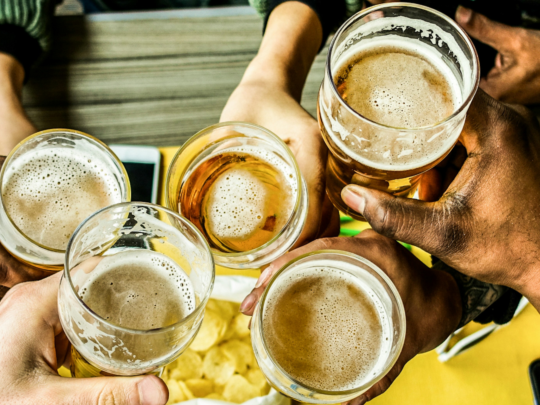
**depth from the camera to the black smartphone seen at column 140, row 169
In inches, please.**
The black smartphone seen at column 140, row 169 sits about 21.8in away.

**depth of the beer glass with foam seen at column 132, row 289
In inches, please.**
The beer glass with foam seen at column 132, row 289 sits about 14.3in away.

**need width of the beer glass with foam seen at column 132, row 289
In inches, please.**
3.5in, roughly.

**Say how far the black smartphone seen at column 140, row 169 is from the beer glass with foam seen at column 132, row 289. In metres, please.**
About 0.217m apart.

